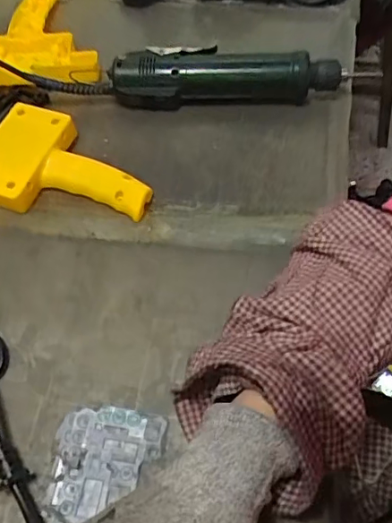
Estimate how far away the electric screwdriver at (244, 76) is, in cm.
49.0
